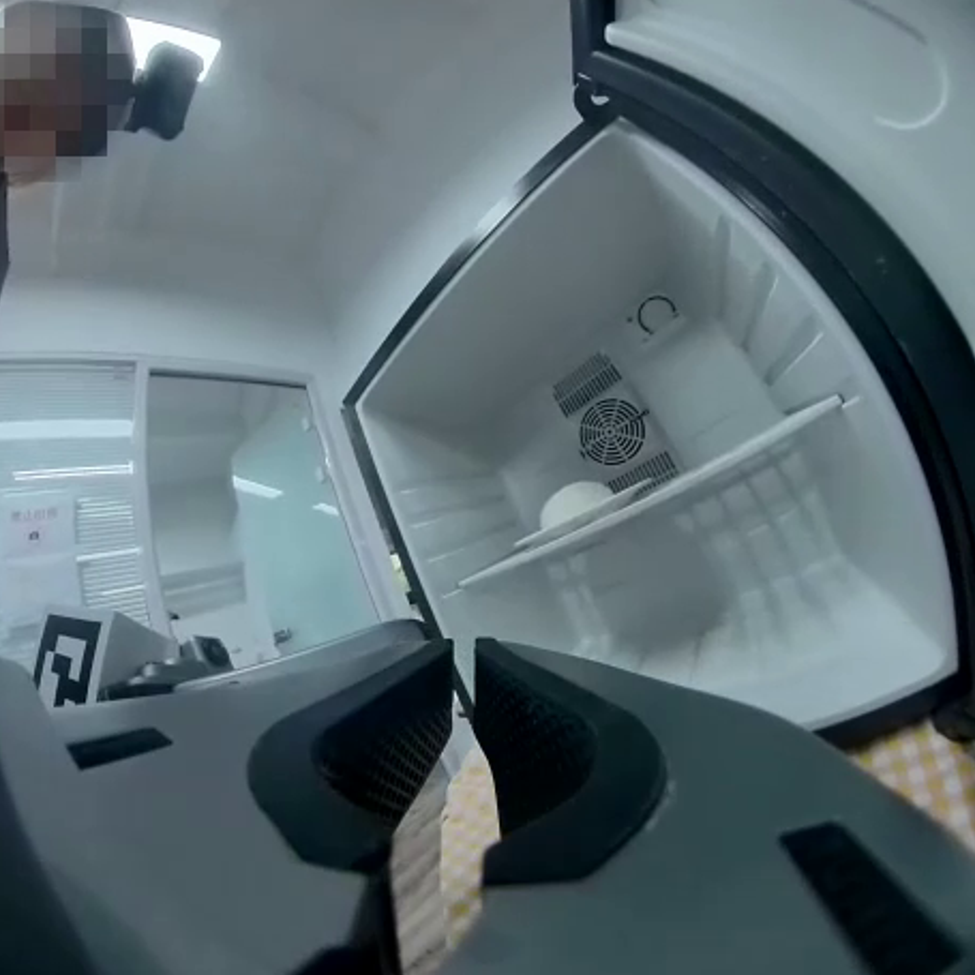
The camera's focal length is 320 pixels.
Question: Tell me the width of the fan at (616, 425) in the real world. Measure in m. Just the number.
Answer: 0.080

